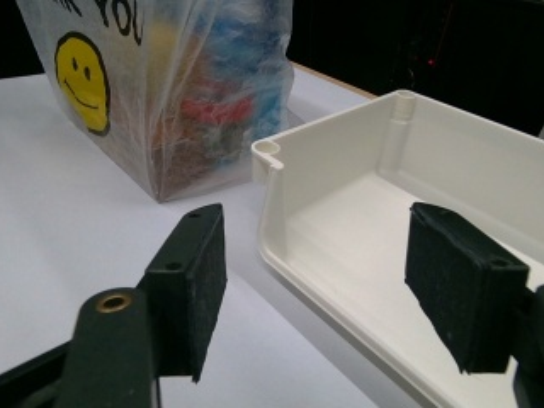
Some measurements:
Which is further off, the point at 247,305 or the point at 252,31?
the point at 252,31

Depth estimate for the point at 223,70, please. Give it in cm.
~28.8 cm

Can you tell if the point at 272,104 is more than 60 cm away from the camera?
nope

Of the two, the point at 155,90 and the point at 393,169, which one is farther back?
the point at 393,169

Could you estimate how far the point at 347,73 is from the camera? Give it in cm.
~172.9 cm

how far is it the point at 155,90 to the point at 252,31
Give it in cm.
~8.7 cm

